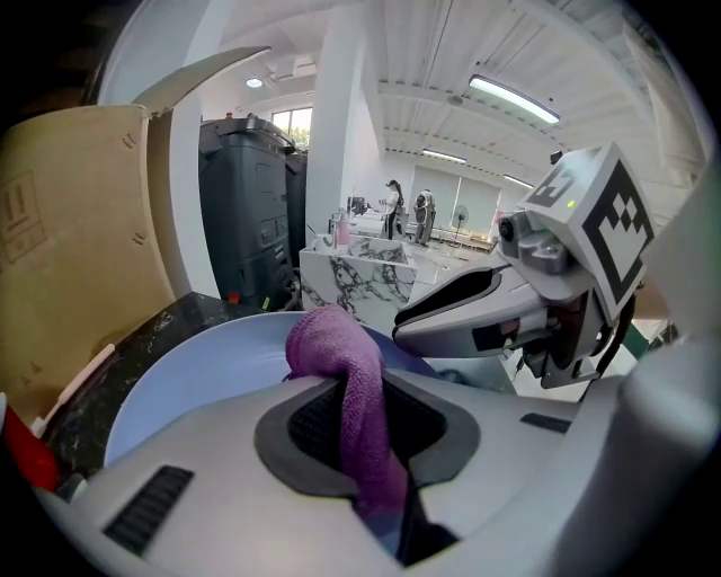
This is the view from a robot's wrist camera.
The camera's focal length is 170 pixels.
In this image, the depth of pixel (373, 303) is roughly 0.69m.
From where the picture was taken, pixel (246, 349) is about 0.14m away.
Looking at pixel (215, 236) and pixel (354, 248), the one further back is pixel (354, 248).
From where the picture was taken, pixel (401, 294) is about 0.65m away.
